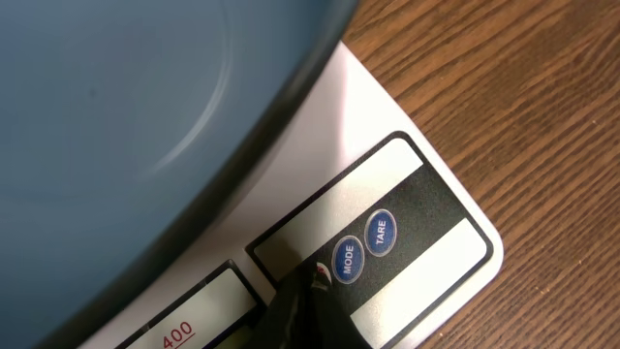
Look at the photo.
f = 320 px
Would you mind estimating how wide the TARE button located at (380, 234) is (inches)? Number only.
0.4
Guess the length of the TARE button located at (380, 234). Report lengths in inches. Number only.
0.6
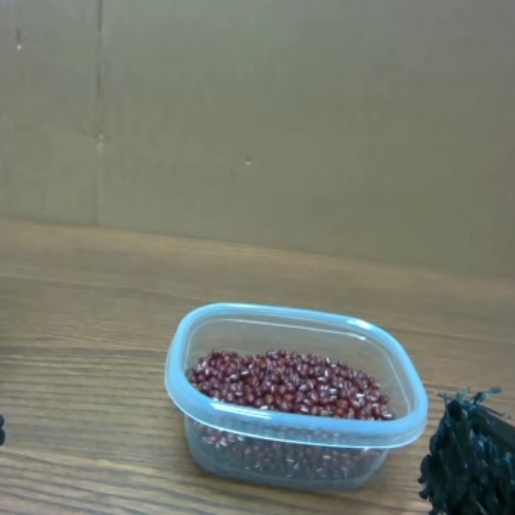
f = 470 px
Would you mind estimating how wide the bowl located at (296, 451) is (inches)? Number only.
5.8
